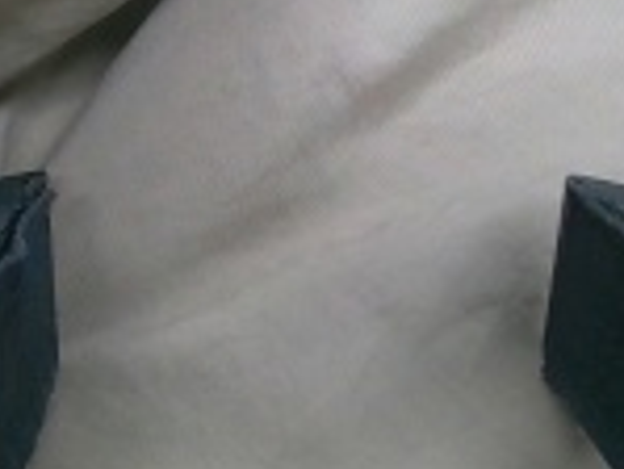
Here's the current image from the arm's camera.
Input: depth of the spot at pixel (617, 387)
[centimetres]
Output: The depth is 9.4 centimetres.
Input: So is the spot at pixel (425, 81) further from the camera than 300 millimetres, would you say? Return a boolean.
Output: false
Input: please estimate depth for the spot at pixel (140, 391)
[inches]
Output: 4.8 inches or so.
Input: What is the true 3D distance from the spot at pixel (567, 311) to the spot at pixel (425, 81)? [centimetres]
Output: 4.8 centimetres or so.
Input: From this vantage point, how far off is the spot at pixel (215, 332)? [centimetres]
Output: Maybe 12.5 centimetres.
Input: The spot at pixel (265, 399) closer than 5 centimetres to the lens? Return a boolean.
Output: false
